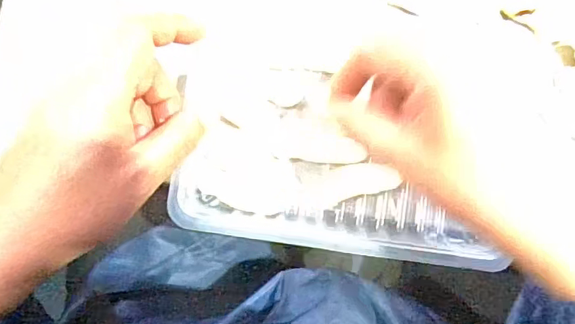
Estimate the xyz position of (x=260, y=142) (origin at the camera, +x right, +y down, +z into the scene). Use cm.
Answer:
(-1.7, -1.2, 31.4)

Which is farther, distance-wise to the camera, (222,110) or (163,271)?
(163,271)

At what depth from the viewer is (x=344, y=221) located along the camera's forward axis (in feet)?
1.013

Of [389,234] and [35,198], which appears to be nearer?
[35,198]

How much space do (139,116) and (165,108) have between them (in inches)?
0.67

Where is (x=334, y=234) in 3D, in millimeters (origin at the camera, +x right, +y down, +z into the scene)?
(29, 45, 300)

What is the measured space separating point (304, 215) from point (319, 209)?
1.1 cm

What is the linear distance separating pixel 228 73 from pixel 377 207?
12.7cm

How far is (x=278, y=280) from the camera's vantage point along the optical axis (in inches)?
11.94

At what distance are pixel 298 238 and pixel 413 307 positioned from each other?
90mm

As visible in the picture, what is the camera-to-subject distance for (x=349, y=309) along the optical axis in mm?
276

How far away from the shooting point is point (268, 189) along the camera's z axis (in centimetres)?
31.1

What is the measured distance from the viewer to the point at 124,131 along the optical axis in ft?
0.820

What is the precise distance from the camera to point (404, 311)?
0.307 meters

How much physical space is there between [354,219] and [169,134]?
0.126 meters

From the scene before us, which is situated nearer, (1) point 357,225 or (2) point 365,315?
(2) point 365,315

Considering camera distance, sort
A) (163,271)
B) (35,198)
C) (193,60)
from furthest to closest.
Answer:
(163,271)
(193,60)
(35,198)

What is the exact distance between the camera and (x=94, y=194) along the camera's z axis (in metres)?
0.238

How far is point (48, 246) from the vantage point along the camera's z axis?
232mm

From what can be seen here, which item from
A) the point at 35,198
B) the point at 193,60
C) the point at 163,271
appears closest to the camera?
the point at 35,198

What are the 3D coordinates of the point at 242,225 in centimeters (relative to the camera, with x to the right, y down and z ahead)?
(-2.7, 3.8, 29.5)

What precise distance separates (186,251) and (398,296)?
0.511 ft

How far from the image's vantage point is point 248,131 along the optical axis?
313mm
